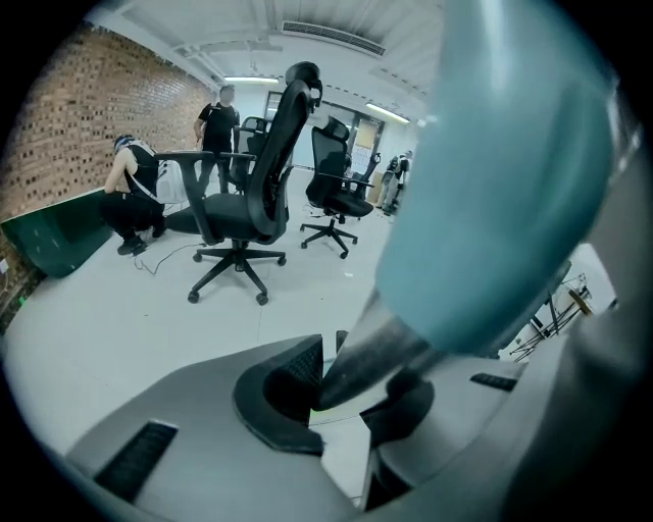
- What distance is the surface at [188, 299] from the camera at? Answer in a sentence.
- From the lens, the surface at [188, 299] is about 63.9 cm away.
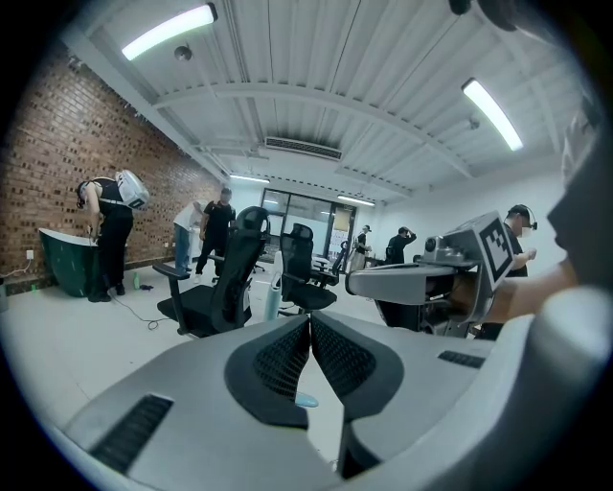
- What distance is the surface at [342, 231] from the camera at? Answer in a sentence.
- From the lens, the surface at [342, 231] is about 485.9 cm away.
